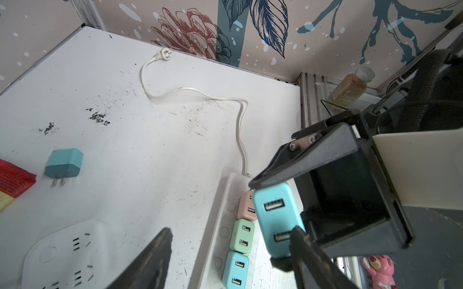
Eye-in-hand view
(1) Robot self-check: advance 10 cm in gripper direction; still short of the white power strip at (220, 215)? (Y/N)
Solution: Y
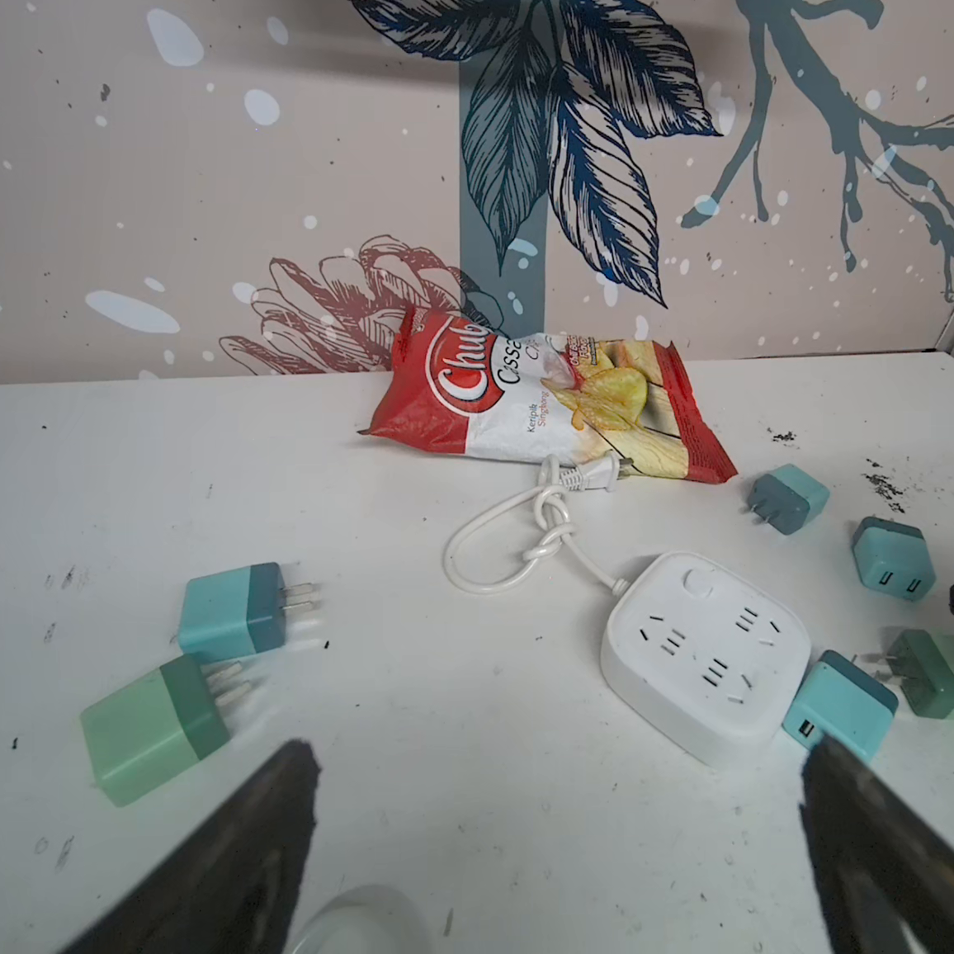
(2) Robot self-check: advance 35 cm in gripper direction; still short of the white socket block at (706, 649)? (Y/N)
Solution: N
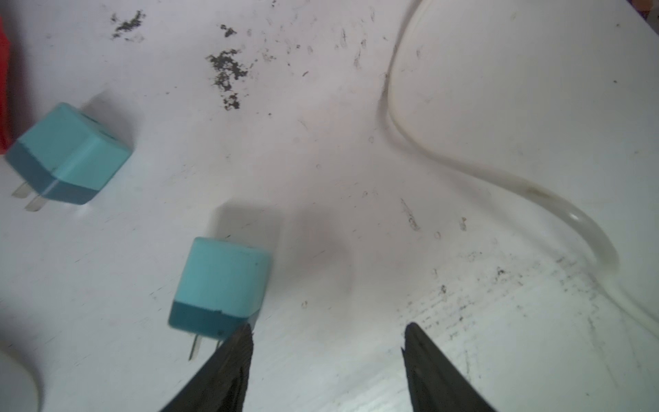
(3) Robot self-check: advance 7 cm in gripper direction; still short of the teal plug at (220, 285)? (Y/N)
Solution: N
